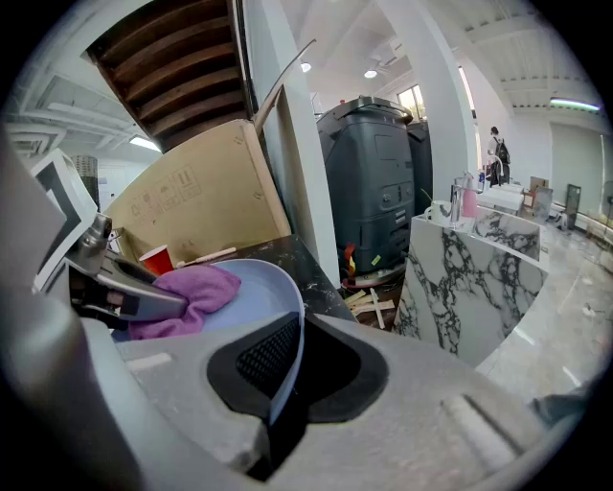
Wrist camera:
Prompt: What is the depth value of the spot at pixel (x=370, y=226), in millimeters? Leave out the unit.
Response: 712

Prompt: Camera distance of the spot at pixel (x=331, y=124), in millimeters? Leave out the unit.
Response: 583

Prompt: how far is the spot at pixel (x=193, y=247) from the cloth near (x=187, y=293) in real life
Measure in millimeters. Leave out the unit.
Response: 234

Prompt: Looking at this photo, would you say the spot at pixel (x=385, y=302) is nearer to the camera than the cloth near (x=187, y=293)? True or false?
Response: False.

